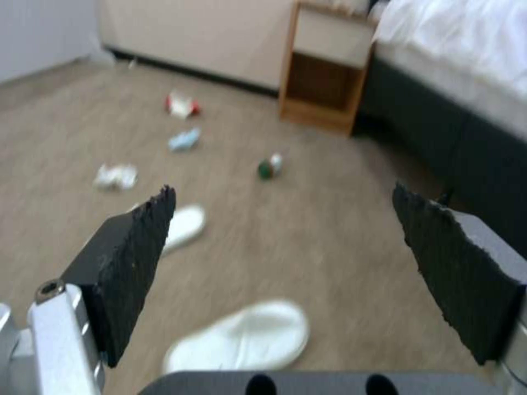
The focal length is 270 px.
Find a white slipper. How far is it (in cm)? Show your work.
Location: (264, 336)
Edges: (183, 338), (308, 333)
Apparent span = √((308 - 183)² + (338 - 333)²) = 125 px
Actual span ≈ 23.3 cm
Distance from the camera = focal length · actual span / apparent span = 270 · 23.3 / 125 = 50.3 cm
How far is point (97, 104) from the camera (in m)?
1.126
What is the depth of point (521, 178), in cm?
55.6
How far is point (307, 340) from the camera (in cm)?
53.3
